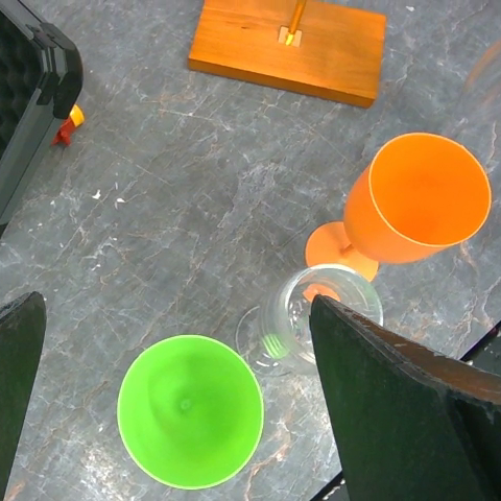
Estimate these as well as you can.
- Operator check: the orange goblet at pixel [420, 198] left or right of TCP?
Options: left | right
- right
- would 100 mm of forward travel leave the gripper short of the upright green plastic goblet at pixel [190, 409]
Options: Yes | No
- No
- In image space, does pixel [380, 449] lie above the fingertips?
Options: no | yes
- no
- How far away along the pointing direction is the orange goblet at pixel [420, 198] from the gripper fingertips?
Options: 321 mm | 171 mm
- 171 mm
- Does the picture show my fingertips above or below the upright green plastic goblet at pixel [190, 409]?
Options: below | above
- above
